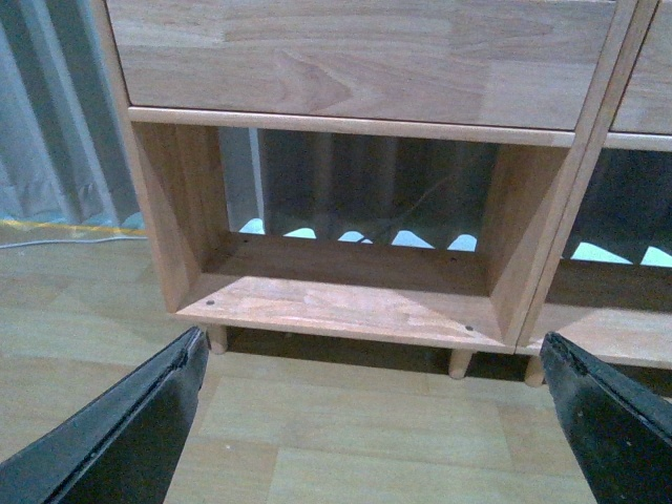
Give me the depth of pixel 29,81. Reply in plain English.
Pixel 29,81 sits about 36.0 inches away.
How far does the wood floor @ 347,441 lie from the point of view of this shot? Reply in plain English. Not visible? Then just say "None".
The camera is 26.0 inches from the wood floor @ 347,441.
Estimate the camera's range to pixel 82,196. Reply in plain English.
Roughly 41.3 inches.
